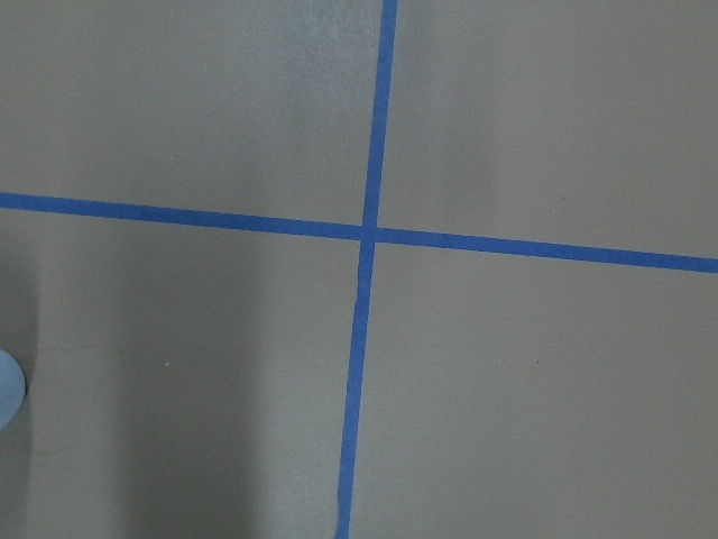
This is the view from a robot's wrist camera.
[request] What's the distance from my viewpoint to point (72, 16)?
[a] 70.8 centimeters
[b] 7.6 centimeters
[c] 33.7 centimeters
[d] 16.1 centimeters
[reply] [c] 33.7 centimeters
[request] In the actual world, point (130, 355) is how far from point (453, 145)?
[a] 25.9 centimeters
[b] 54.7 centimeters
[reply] [a] 25.9 centimeters
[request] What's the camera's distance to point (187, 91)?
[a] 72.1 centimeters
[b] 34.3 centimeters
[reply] [b] 34.3 centimeters
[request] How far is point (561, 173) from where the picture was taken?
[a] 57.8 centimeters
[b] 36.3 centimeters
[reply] [b] 36.3 centimeters
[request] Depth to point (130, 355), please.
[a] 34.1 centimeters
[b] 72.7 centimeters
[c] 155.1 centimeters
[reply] [a] 34.1 centimeters
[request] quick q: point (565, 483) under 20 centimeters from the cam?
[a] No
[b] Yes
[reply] [a] No
